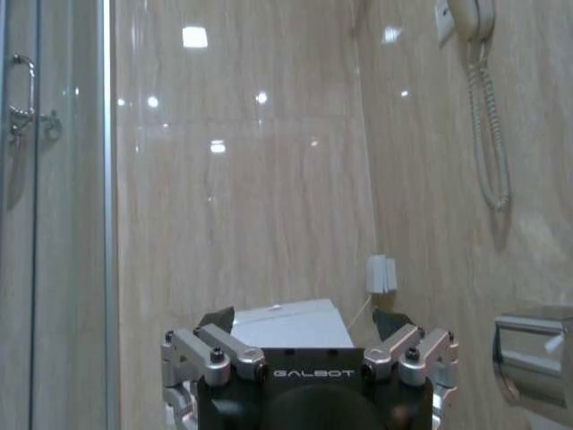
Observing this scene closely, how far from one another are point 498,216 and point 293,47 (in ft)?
3.38

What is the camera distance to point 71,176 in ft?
3.73

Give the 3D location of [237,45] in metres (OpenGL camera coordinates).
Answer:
(-0.237, 0.590, -1.316)

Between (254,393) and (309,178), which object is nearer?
(254,393)

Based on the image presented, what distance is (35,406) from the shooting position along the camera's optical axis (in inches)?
40.03

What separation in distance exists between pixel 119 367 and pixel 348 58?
1.39 m

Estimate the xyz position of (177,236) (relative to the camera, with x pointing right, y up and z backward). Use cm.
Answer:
(-45.5, -5.2, -117.7)

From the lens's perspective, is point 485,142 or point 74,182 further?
point 74,182

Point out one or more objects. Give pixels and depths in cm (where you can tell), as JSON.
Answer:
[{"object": "metal paper holder", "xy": [537, 354], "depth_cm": 47.2}, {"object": "tiled wall", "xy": [242, 196], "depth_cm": 124.0}, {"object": "coiled cord", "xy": [484, 108]}]

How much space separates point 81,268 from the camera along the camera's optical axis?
1099mm

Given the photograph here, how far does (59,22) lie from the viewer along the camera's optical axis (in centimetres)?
120.5

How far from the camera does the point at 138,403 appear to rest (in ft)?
3.52

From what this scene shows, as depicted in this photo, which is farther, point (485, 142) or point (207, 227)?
point (207, 227)

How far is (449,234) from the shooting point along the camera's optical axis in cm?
81.9

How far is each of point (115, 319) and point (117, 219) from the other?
29.0cm

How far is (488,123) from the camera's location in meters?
0.66

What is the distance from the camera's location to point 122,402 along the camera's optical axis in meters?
1.07

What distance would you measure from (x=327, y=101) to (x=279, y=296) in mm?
701
